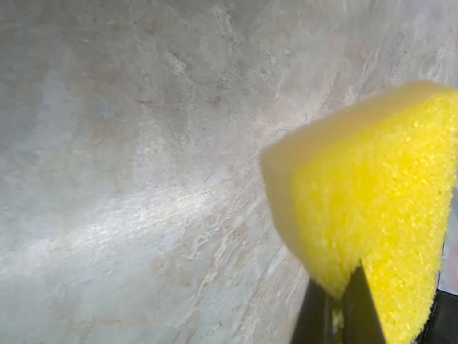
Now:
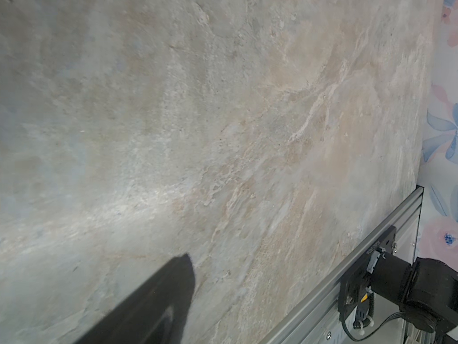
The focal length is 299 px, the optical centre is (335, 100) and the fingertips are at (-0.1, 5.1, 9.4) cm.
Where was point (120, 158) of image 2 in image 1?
[87, 225]
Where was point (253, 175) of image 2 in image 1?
[245, 221]
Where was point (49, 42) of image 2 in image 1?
out of view
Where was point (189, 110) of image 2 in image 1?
[166, 164]
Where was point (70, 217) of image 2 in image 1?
[31, 294]
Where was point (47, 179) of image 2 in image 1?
[1, 258]
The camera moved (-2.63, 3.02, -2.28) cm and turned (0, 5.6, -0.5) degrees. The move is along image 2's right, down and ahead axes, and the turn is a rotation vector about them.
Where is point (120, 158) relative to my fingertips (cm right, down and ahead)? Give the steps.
In image 1: (87, 225)
Lens distortion: small
Corrected for the turn = (87, 225) rotated by (0, -5.6, 0.5) degrees = (32, 234)
Shift in x = 32 - 120 = -88 px
Pixels from centre = 32 - 335 = -303 px
Depth = (focal length * move right - pixels from centre * move ahead) / shift = (299 * (-2.63) - (-303) * (-2.28)) / (-88) = (-786.37 - 690.84) / (-88) = -1477.21 / (-88) = 16.8 cm
Right of the camera: about -12.1 cm
Down from the camera: about 3.0 cm
Offset = (right, down, depth) - fingertips = (-12.1, 3.0, 16.8) - (-0.1, 5.1, 9.4) = (-12.0, -2.1, 7.4) cm
Between the fingers? no
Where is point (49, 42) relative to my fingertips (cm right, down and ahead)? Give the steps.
In image 1: out of view, so can't triangulate
Estimated depth: about 13.5 cm
Right of the camera = (x - centre x) * depth / focal length = (49 - 335) * 13.5 / 299 = -12.9 cm
Down from the camera = (y - centre y) * depth / focal length = (42 - 100) * 13.5 / 299 = -2.6 cm
Offset = (right, down, depth) - fingertips = (-12.9, -2.6, 13.5) - (-0.1, 5.1, 9.4) = (-12.8, -7.7, 4.1) cm
Between the fingers? no
